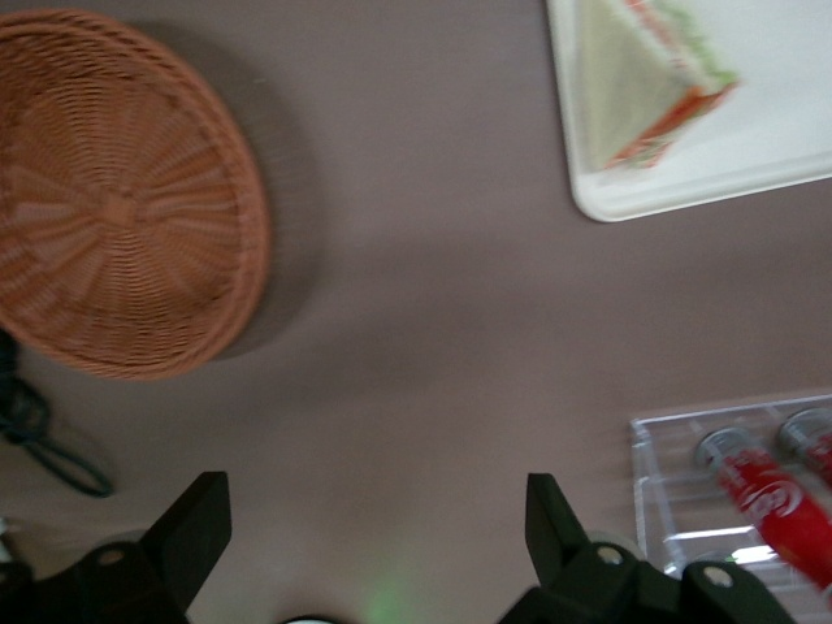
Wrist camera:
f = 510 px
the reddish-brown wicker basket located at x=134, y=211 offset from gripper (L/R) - left: 23.8 cm
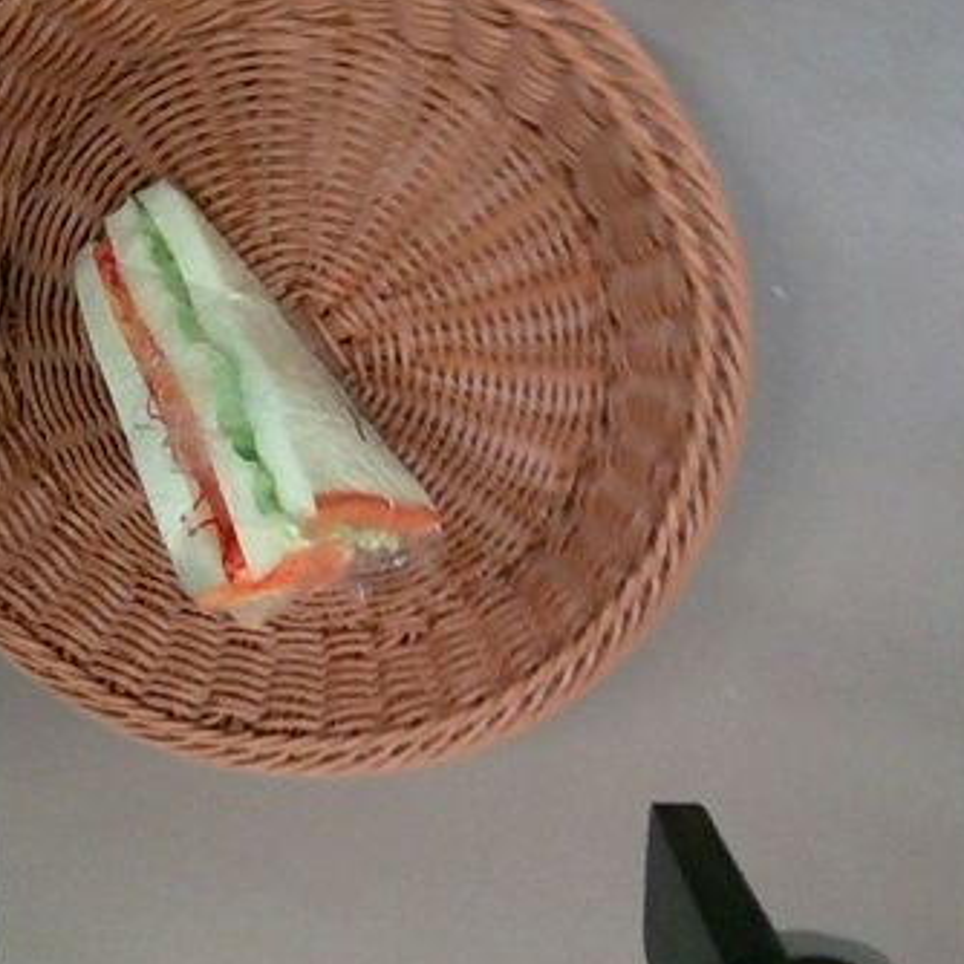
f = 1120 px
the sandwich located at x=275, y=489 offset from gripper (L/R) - left: 2.3 cm
